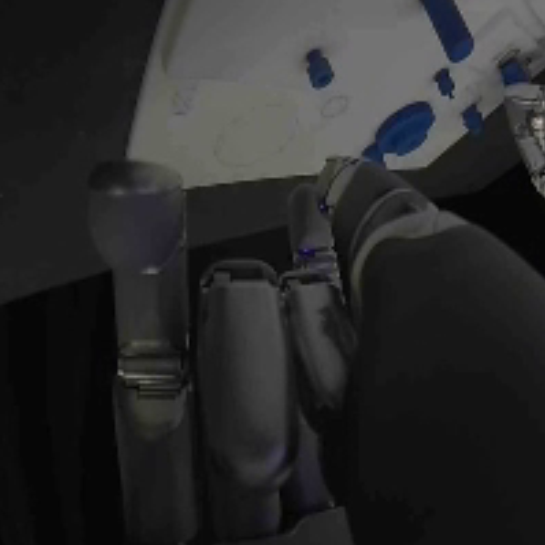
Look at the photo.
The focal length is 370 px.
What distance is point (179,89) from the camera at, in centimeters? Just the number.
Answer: 19.9
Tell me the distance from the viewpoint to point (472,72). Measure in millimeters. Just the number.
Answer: 278
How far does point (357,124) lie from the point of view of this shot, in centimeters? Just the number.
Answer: 30.1
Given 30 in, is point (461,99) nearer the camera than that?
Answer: yes
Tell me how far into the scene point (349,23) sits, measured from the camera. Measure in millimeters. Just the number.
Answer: 176
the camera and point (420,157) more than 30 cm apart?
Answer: yes
